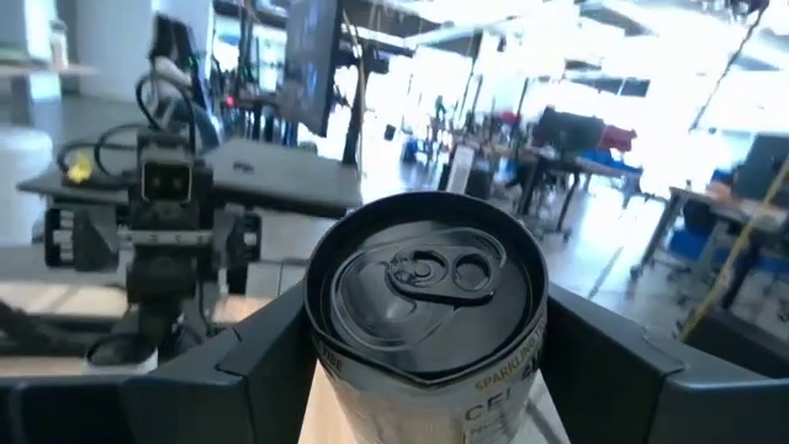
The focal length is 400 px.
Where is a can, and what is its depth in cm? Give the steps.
Location: (425, 281)
Opposite edges: (310, 317), (545, 317)
Apparent size = 545 - 310 = 235 px
Real size ≈ 4.9 cm
Distance from the camera = focal length * real size / apparent size = 400 * 4.9 / 235 = 8.3 cm
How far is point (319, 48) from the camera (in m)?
0.942
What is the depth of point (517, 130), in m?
4.931
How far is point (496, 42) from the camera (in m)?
5.033
